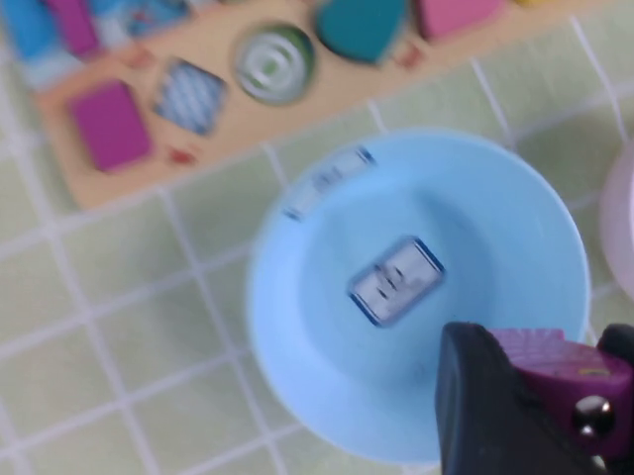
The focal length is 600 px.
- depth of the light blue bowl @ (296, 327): 24.7 centimeters
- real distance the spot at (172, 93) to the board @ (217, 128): 2.4 centimeters
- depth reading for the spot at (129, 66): 25.5 centimeters
